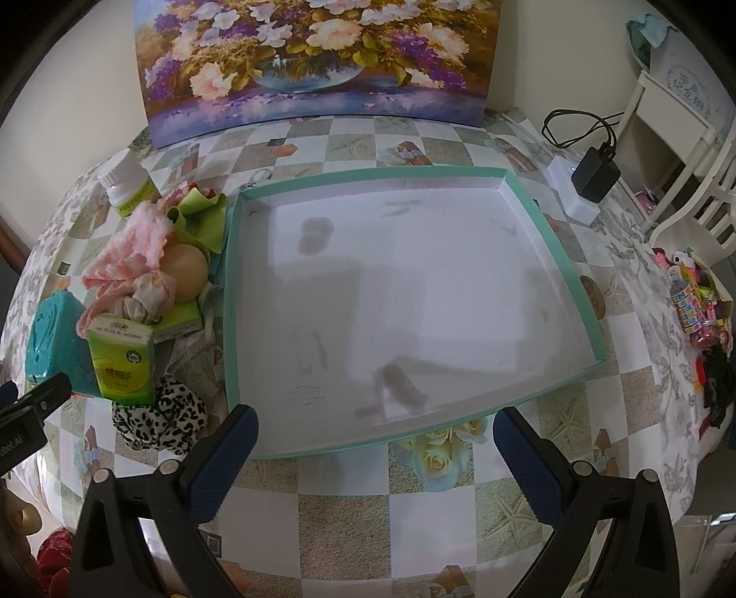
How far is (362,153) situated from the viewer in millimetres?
300

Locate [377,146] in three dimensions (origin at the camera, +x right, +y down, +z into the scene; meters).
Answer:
(0.006, -0.224, 0.308)

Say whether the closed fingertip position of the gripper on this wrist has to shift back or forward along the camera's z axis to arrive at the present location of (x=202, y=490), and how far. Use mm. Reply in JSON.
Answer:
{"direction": "back", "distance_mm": 69}

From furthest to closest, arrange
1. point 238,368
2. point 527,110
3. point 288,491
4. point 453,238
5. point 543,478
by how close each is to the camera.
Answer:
point 527,110, point 453,238, point 238,368, point 288,491, point 543,478

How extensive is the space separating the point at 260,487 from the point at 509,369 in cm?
20.6

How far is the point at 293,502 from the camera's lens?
0.522ft

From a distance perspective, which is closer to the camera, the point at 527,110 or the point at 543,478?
the point at 543,478

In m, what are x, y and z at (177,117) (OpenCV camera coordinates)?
(-0.339, -0.357, 0.301)

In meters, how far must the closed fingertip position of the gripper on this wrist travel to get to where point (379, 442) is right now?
0.044

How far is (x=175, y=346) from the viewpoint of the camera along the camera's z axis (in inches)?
7.88

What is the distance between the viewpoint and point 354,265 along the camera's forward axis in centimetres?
23.2

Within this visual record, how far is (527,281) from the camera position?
235 mm

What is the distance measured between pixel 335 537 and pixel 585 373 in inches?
8.95

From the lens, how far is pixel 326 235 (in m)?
0.244

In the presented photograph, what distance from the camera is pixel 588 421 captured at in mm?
188

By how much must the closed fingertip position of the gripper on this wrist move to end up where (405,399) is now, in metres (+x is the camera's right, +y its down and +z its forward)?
(0.021, 0.017, 0.063)

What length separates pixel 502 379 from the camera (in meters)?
0.200

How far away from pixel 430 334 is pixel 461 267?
70mm

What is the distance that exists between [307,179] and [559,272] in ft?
0.849

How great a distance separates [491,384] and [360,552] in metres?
0.156

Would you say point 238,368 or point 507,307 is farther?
point 507,307

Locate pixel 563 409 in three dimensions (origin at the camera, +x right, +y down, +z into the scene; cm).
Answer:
(16.3, 7.3, 19.3)

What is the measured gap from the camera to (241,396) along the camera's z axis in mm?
186

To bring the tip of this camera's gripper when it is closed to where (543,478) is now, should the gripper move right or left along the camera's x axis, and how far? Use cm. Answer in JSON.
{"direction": "right", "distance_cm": 5.0}

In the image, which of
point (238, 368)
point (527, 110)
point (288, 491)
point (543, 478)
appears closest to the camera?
point (543, 478)

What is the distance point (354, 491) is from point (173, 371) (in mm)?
173
